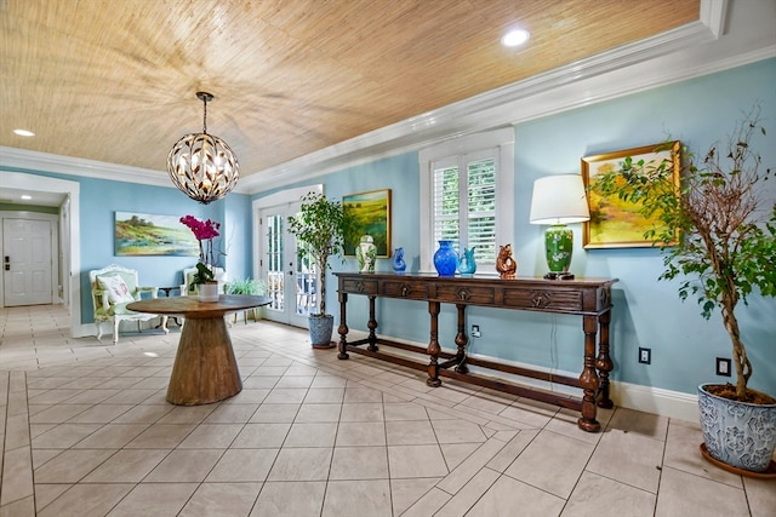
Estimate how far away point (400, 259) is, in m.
3.803
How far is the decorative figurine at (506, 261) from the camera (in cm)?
288.1
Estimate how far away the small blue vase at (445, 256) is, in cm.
326.2
